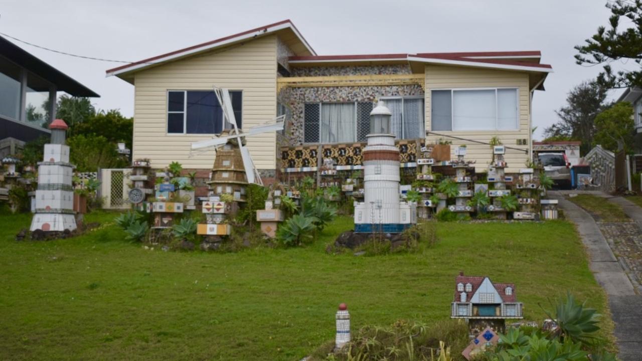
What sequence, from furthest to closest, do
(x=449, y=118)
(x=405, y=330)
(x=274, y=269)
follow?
1. (x=449, y=118)
2. (x=274, y=269)
3. (x=405, y=330)

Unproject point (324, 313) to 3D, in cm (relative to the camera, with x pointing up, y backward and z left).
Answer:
(-221, -1399, -6)

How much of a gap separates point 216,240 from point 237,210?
1.60 m

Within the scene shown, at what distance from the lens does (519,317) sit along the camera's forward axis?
10586 millimetres

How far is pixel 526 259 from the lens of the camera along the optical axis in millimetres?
18766

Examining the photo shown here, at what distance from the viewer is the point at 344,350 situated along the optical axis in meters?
11.2

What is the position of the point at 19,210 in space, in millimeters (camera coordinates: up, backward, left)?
(-987, -27766, 9959)

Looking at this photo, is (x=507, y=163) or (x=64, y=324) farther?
(x=507, y=163)

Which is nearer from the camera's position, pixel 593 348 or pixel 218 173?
pixel 593 348

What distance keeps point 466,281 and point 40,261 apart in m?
12.5

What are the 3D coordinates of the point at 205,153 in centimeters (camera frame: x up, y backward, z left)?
(91, -2856, 392)

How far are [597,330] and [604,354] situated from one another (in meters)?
1.91

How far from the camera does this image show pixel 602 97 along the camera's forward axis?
234 feet

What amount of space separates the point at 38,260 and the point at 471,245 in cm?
1031

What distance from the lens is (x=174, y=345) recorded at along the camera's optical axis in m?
12.6

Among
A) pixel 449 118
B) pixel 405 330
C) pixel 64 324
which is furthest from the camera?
pixel 449 118

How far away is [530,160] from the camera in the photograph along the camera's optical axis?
88.3 feet

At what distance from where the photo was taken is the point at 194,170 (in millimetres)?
28375

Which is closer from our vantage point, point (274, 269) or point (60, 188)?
point (274, 269)

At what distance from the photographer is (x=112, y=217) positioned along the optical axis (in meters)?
26.4

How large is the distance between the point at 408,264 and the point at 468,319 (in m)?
7.61

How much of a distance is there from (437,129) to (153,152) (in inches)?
382

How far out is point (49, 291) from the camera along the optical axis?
16391mm
